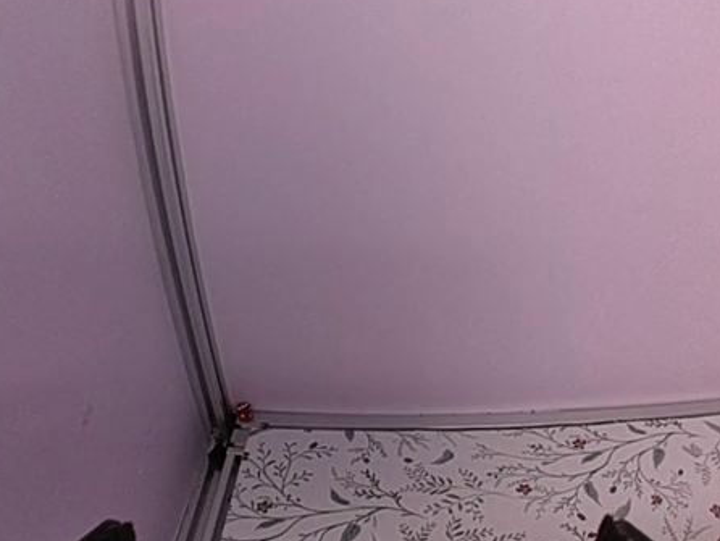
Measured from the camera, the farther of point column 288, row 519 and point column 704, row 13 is point column 288, row 519.
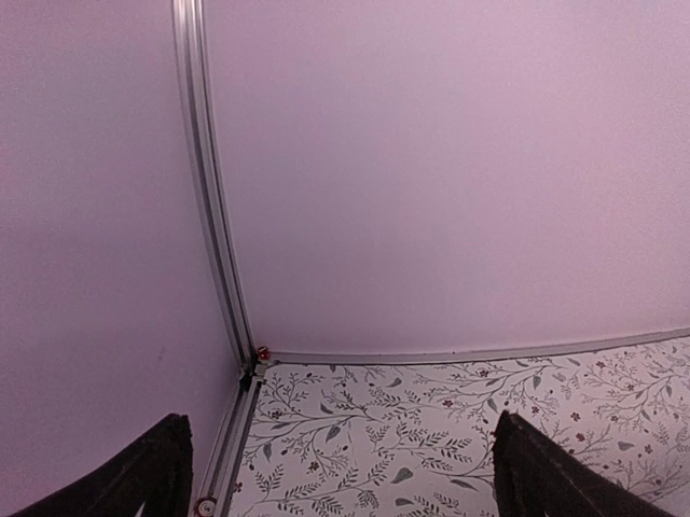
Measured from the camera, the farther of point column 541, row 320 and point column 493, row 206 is point column 541, row 320.
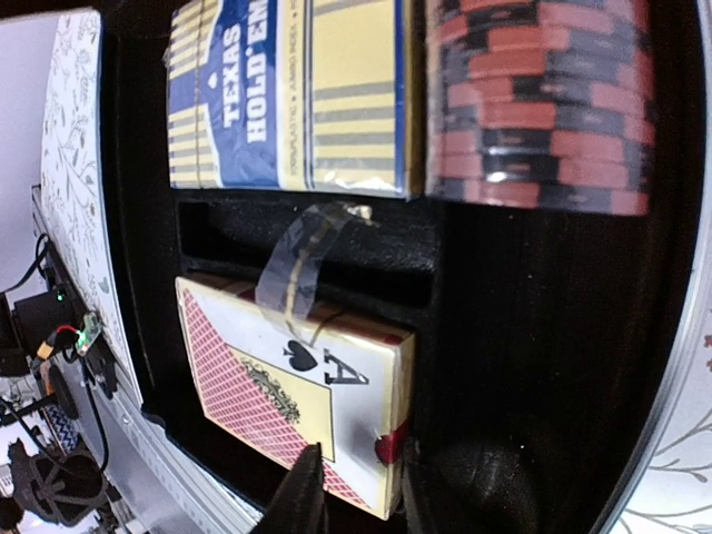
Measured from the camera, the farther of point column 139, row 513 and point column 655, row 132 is point column 139, row 513.
